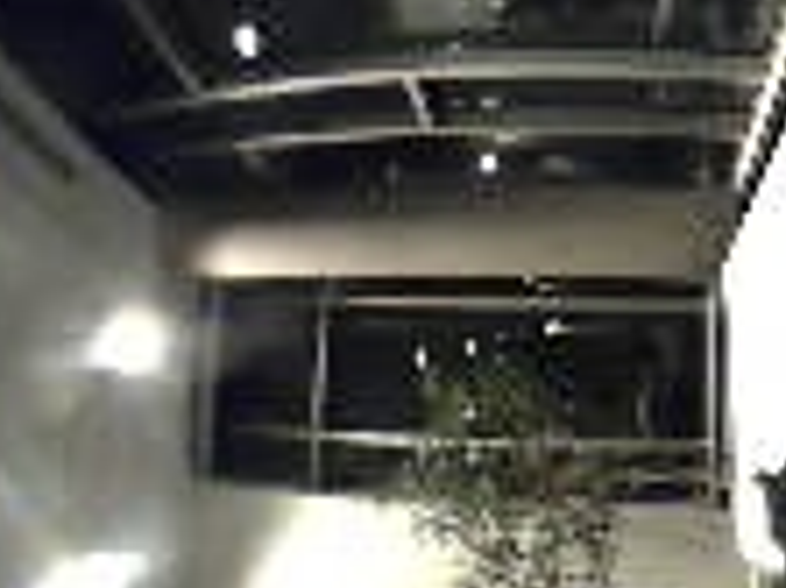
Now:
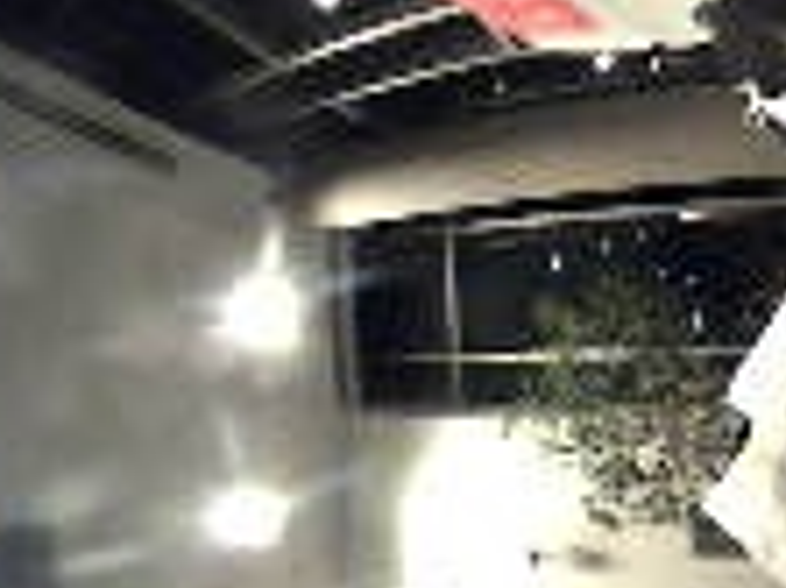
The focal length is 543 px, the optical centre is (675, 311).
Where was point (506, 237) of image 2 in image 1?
[382, 316]
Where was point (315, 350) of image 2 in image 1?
[173, 406]
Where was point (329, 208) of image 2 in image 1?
[209, 258]
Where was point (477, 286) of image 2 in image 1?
[351, 362]
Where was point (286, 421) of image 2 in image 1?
[137, 476]
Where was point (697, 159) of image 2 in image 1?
[585, 257]
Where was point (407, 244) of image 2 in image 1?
[281, 310]
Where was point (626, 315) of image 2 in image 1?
[510, 400]
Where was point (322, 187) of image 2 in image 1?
[204, 235]
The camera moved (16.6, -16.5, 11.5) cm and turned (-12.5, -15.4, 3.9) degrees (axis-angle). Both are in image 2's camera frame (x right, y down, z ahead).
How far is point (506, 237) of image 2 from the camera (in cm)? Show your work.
Match in image 1: (382, 316)
Lens distortion: too large to triangulate
Depth ≈ 421.1 cm
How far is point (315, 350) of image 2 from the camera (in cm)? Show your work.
Match in image 1: (173, 406)
Lens distortion: too large to triangulate
Depth ≈ 385.9 cm
